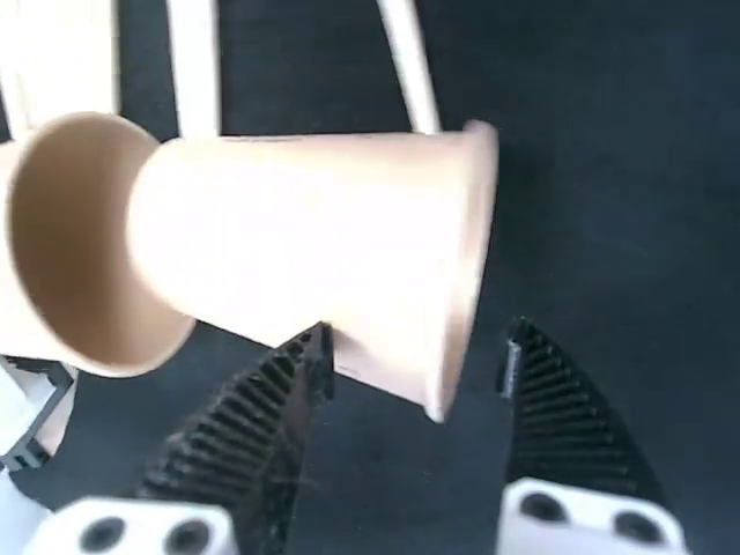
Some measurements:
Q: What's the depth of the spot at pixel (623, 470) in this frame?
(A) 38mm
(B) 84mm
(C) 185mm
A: (B) 84mm
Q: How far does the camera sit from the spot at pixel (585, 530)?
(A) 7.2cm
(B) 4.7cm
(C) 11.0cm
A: (A) 7.2cm
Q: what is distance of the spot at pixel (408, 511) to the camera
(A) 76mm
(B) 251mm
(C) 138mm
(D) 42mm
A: (B) 251mm
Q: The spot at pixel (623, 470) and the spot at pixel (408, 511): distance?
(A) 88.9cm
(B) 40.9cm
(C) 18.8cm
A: (C) 18.8cm
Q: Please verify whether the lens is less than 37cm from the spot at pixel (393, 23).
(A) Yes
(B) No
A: (A) Yes
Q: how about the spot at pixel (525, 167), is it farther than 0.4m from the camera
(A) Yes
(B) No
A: (B) No
